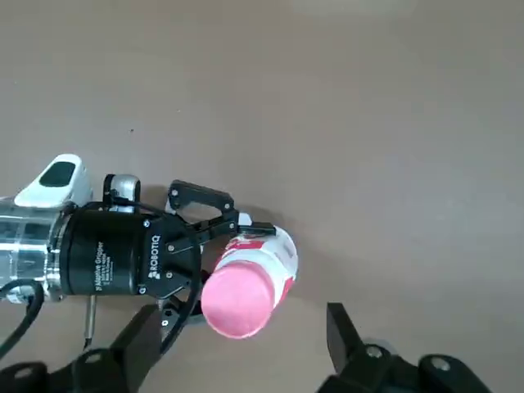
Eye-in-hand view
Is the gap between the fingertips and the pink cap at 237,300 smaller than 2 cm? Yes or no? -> no
